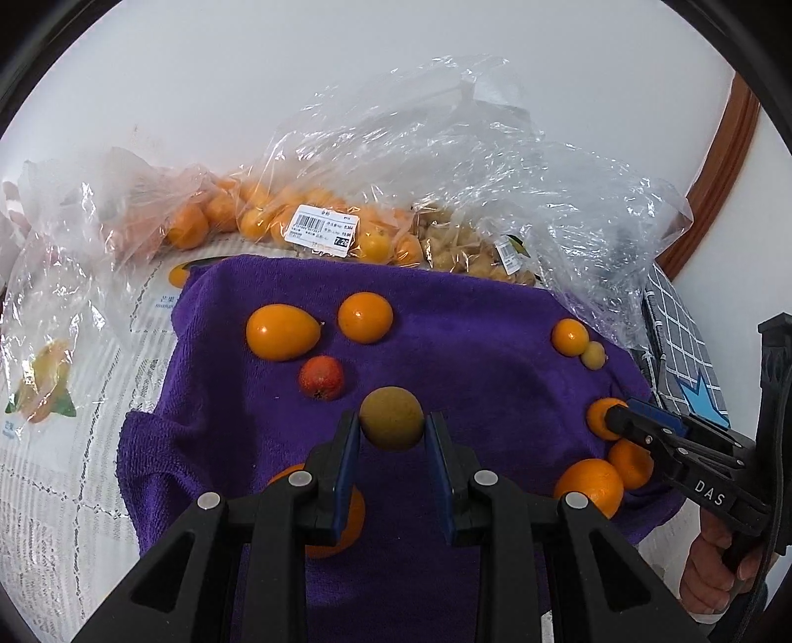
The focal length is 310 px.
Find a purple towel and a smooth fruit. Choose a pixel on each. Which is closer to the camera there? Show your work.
Purple towel: at (466, 342), depth: about 21.9 cm
Smooth fruit: at (278, 331), depth: about 15.3 cm
Depths: 15.3 < 21.9
Closer to the camera: smooth fruit
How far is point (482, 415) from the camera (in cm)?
17.8
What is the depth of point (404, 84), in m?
0.219
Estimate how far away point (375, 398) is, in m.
0.120
